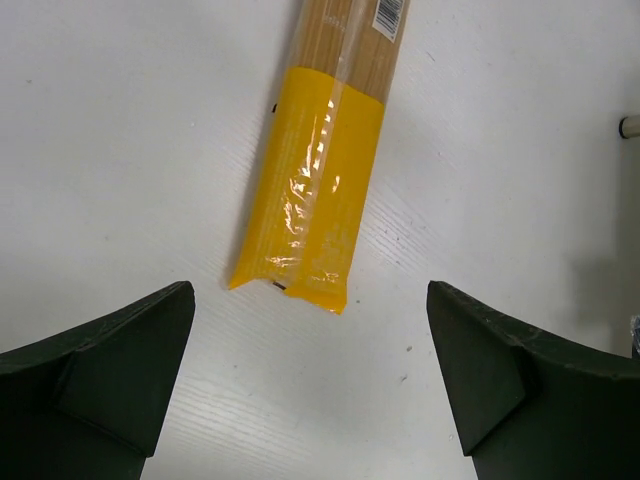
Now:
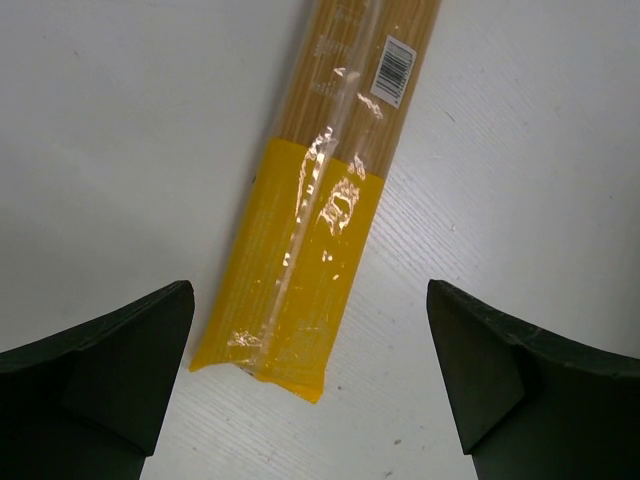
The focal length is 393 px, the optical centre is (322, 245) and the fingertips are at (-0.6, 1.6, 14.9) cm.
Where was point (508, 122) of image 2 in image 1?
[476, 63]
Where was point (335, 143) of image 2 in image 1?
[346, 71]
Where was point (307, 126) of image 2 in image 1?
[322, 55]
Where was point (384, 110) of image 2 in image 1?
[383, 43]
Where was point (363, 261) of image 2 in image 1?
[372, 179]
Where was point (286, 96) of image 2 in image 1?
[299, 30]
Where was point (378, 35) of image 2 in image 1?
out of view
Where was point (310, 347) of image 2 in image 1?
[335, 257]
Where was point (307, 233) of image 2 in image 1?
[329, 151]
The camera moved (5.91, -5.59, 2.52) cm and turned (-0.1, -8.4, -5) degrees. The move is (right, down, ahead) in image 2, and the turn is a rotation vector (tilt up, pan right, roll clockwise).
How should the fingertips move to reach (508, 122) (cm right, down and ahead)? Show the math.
Same point in image 1: (476, 63)
Lens distortion: small
With the camera's turn undone = (476, 63) rotated by (0.1, 8.4, 5) degrees = (564, 66)
Parallax in x = 564 - 508 = 56 px
Pixels from centre = 564 - 322 = 242 px
Depth = (focal length · move right - pixels from centre · move ahead) / parallax = (393 · 5.91 - 242 · 2.52) / 56 = (2322.63 - 609.84) / 56 = 1712.79 / 56 = 30.6 cm
Right of the camera ≈ 14.6 cm
Down from the camera ≈ -9.7 cm
Offset = (right, down, depth) - fingertips = (14.6, -9.7, 30.6) - (-0.6, 1.6, 14.9) = (15.2, -11.3, 15.7) cm
Would the fingertips close on that exact spot? no
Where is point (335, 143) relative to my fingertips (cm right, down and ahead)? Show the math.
Same point in image 1: (346, 71)
Lens distortion: small
With the camera's turn undone = (346, 71) rotated by (0.1, 8.4, 5) degrees = (420, 72)
Parallax in x = 420 - 335 = 85 px
Pixels from centre = 420 - 322 = 98 px
Depth = (focal length · move right - pixels from centre · move ahead) / parallax = (393 · 5.91 - 98 · 2.52) / 85 = (2322.63 - 246.96) / 85 = 2075.67 / 85 = 24.4 cm
Right of the camera = (x - centre x) · depth / focal length = (335 - 322) · 24.4 / 393 = 0.8 cm
Down from the camera = (y - centre y) · depth / focal length = (143 - 245) · 24.4 / 393 = -6.3 cm
Offset = (right, down, depth) - fingertips = (0.8, -6.3, 24.4) - (-0.6, 1.6, 14.9) = (1.4, -7.9, 9.5) cm
Would the fingertips close on that exact spot? no
